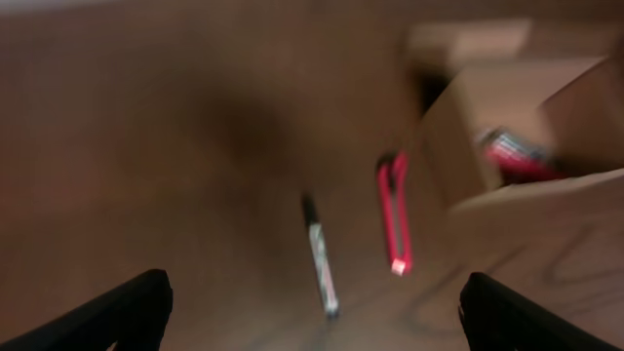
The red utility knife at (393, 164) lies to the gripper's right.
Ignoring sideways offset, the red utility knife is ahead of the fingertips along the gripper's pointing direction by 0.33 m.
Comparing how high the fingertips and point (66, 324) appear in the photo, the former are higher.
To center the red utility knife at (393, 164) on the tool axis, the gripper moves 0.11 m to the right and 0.10 m down.
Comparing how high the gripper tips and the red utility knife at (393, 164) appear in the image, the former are lower.
